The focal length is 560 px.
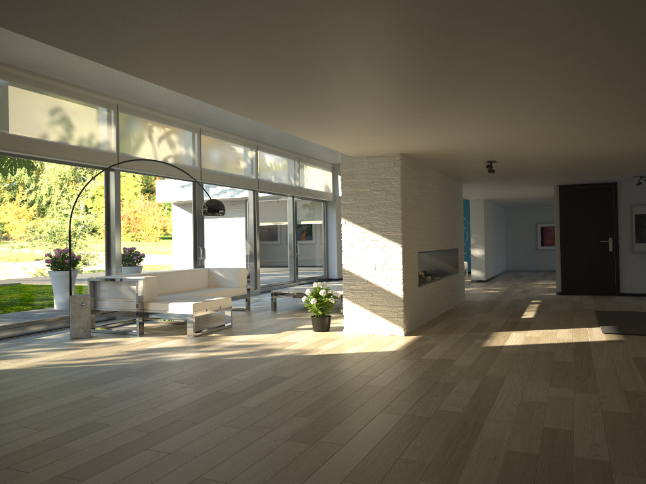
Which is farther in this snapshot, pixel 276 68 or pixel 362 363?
pixel 362 363

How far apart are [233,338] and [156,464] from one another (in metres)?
3.45

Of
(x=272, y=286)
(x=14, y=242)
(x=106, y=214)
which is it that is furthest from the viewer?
(x=272, y=286)

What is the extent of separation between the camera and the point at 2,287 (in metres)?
6.26

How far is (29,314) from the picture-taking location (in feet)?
21.5

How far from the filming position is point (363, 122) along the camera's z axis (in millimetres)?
4393

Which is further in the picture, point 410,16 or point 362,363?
point 362,363

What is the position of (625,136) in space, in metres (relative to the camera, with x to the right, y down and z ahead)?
(2.82, -0.92, 5.22)

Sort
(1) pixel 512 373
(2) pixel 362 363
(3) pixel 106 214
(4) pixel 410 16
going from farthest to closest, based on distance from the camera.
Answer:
(3) pixel 106 214, (2) pixel 362 363, (1) pixel 512 373, (4) pixel 410 16

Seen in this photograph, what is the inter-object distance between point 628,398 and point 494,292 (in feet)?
24.0

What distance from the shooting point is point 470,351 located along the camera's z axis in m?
5.06

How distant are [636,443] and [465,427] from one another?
32.1 inches

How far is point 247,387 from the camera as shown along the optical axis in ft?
13.0

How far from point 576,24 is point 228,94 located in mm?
2002

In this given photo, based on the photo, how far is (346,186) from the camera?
6214 millimetres

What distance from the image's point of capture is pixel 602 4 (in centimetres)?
224

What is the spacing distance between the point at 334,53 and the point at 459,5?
2.37ft

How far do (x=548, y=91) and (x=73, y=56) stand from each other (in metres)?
4.85

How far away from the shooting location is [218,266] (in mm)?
9929

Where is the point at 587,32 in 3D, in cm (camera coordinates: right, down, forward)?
(121, -92, 255)

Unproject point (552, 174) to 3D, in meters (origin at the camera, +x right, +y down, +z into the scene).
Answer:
(3.37, -0.89, 8.20)

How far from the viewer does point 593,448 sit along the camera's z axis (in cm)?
270

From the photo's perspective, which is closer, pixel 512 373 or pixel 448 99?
pixel 448 99
